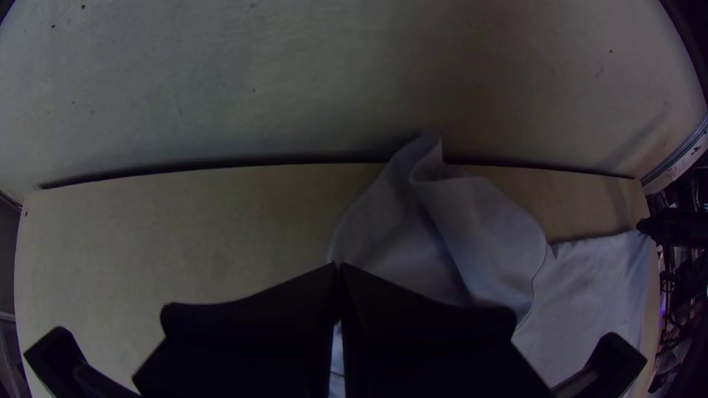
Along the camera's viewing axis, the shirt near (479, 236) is 0.155 m out.
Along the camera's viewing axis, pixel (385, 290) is 0.066 m out.
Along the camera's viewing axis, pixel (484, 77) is 0.129 m out.
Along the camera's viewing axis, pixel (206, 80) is 0.118 m out.
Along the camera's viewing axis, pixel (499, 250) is 0.158 m out.
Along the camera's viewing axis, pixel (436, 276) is 0.150 m out.
